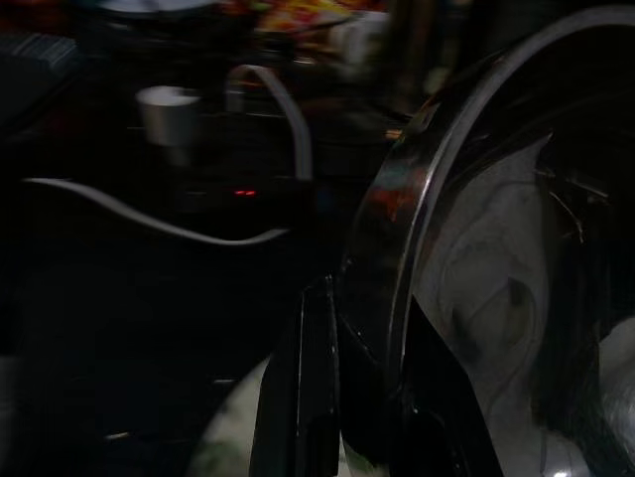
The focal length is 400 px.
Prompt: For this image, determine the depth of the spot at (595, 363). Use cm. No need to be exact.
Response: Around 15 centimetres.

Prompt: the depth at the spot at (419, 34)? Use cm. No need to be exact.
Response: Roughly 35 centimetres.

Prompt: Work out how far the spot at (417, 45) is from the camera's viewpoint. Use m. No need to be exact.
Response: The depth is 0.36 metres.

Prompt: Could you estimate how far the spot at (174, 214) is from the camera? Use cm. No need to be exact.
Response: Approximately 27 centimetres.

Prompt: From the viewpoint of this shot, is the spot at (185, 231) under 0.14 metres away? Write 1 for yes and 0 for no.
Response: 0

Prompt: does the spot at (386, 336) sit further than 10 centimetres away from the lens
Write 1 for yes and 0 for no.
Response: 0

